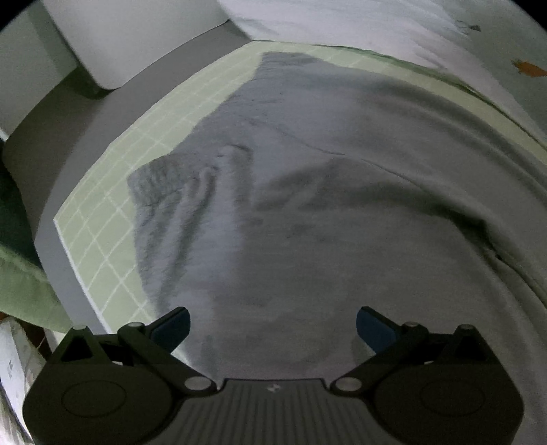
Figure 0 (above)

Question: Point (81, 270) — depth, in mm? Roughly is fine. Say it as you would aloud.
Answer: two hundred thirty-three millimetres

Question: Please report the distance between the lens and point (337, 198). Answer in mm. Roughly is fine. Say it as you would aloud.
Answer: two hundred seventeen millimetres

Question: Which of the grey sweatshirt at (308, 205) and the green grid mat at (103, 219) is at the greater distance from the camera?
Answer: the green grid mat

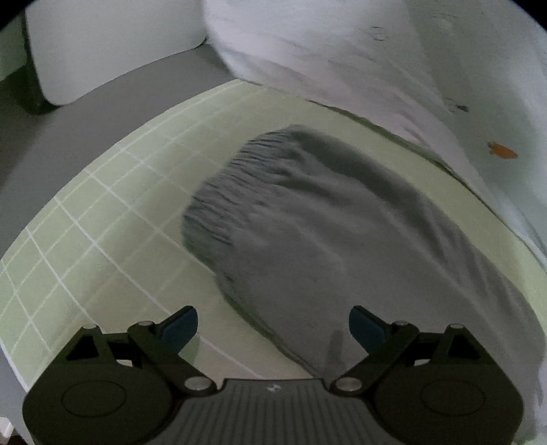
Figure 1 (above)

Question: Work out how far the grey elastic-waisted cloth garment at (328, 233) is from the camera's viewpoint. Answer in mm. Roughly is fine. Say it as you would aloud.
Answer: two hundred thirty-five millimetres

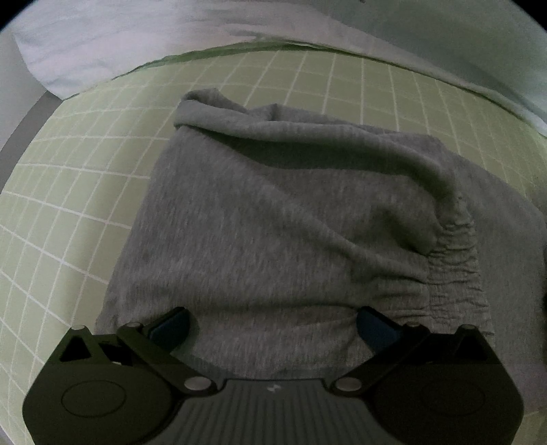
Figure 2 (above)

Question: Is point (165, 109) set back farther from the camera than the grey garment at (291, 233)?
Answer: yes

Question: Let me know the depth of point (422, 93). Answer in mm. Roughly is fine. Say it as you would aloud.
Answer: two hundred fifty millimetres

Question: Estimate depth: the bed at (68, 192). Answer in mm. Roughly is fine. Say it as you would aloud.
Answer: one hundred ninety-six millimetres

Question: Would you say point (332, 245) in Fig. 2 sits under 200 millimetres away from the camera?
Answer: yes

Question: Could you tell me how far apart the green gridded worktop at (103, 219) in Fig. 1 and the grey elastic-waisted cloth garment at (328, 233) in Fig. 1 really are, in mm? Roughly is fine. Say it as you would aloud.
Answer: two hundred seventeen millimetres

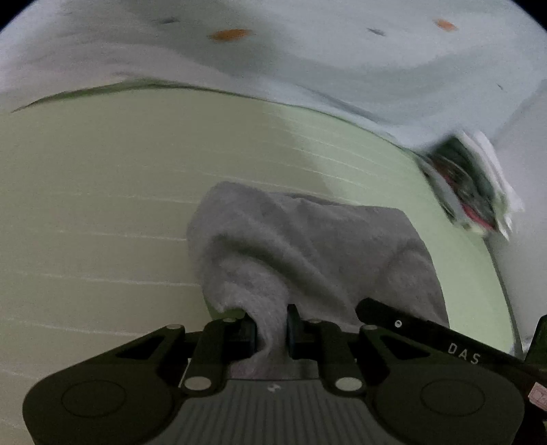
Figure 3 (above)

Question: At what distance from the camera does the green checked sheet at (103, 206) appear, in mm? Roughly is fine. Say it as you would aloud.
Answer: two hundred twelve millimetres

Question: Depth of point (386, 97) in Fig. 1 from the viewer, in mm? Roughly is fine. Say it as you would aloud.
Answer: three hundred fifty-six millimetres

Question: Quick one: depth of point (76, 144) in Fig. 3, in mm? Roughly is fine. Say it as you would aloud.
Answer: two hundred twenty-three millimetres

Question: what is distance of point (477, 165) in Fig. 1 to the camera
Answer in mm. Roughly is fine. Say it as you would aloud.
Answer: three hundred sixty-six millimetres

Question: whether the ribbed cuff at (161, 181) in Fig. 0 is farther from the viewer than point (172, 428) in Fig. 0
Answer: yes

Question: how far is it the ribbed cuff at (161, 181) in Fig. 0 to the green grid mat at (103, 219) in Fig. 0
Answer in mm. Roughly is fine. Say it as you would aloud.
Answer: ninety-one millimetres

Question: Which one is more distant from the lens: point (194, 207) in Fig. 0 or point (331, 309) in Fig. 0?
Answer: point (194, 207) in Fig. 0

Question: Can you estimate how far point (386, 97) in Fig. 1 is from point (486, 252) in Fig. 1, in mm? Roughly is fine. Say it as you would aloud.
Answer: three hundred ten millimetres

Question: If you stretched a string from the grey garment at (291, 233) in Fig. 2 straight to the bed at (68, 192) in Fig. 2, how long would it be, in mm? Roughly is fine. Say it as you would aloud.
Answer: two hundred thirty-nine millimetres

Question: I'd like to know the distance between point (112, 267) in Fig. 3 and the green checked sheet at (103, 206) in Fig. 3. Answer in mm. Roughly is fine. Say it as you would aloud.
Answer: sixty-nine millimetres

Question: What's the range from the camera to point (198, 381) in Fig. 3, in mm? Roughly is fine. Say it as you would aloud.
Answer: fifty-eight millimetres

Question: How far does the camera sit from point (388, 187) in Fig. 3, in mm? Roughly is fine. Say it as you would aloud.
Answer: four hundred eighty-three millimetres

